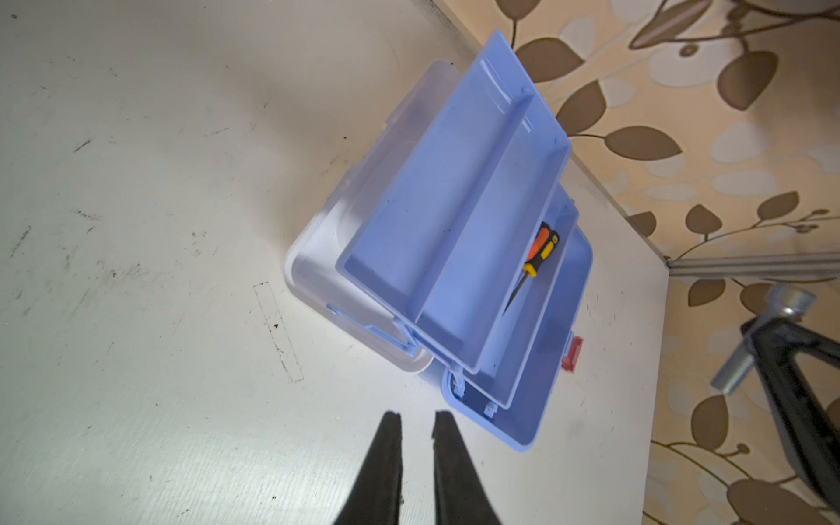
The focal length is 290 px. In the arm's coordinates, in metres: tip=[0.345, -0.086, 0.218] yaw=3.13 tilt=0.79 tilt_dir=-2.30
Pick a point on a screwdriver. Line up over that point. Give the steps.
Screwdriver: pixel (547, 239)
Going straight down, the gripper lands at: (288, 343)
Gap right in the image ≈ 0.245 m
Gap up in the image ≈ 0.096 m
Image right, in the arm's axes = (cos(yaw), sin(yaw)) = (cos(3.13), sin(3.13)) = (-1.000, 0.012)
Image up, in the arm's axes = (-sin(yaw), cos(yaw)) = (-0.012, -1.000)
Move = gap right × image right + gap up × image up = 0.245 × (-1.000, 0.012) + 0.096 × (-0.012, -1.000) = (-0.246, -0.093) m
New position = tip + move = (0.345, -0.086) + (-0.246, -0.093) = (0.099, -0.179) m
Length of the move = √((-0.246)² + (-0.093)²) = 0.263 m
Lined up already (within 0.02 m)? 0.263 ≥ 0.02, so no
